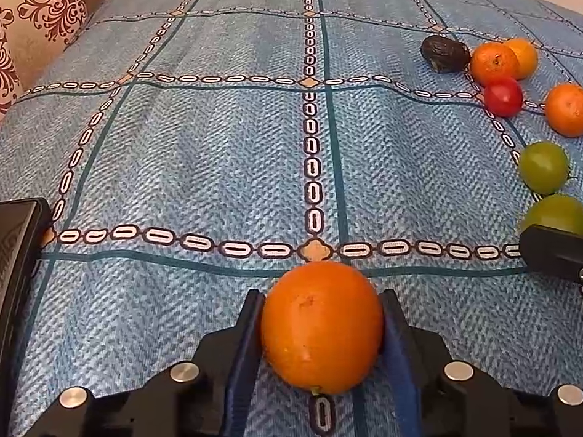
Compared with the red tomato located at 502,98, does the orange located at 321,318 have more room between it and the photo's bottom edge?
no

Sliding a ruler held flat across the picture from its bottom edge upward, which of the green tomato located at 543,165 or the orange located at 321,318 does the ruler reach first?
the orange

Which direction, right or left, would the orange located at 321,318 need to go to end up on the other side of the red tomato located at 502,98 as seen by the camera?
right

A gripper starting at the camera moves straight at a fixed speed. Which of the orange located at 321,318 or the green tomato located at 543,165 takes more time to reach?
the green tomato

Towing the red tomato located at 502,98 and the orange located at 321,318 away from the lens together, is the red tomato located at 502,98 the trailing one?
no

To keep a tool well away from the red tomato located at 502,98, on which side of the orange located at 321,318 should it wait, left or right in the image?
left

